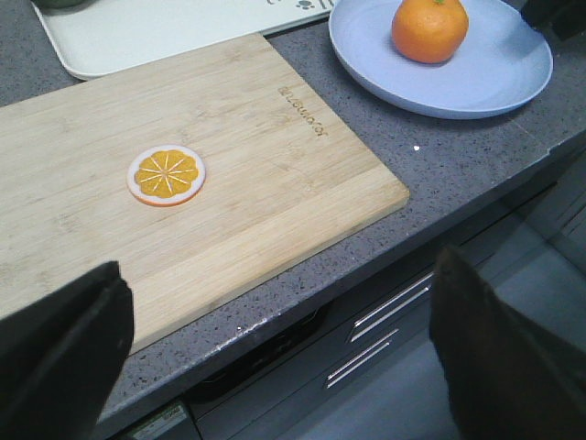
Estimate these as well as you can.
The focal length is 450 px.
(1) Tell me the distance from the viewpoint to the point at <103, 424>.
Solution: Maybe 25.6 cm.
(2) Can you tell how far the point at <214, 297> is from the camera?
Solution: Estimated at 29.1 cm.
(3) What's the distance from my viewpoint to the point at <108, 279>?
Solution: 9.4 cm or so.
